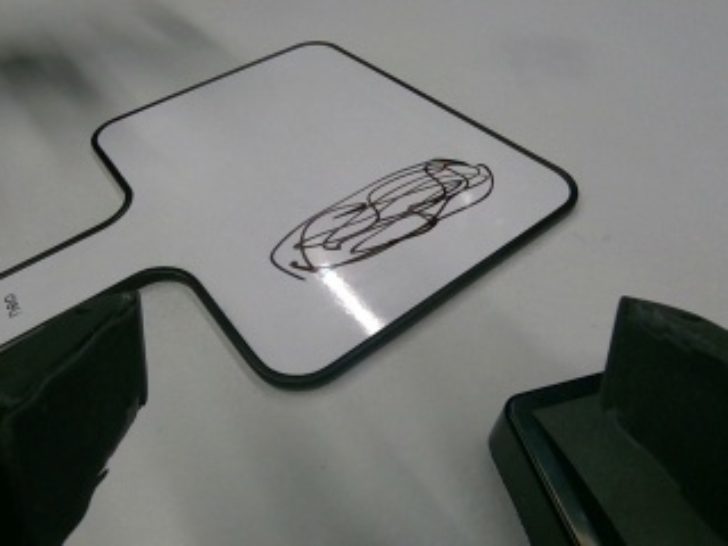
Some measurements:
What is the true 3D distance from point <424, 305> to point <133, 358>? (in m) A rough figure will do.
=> Just about 0.12 metres.
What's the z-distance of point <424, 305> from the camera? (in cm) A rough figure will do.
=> Close to 18 centimetres.
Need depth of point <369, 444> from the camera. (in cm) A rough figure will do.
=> Roughly 15 centimetres.
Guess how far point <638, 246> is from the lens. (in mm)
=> The depth is 205 millimetres.
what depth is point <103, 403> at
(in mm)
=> It's roughly 70 millimetres from the lens.
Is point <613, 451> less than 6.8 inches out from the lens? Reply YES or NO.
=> YES
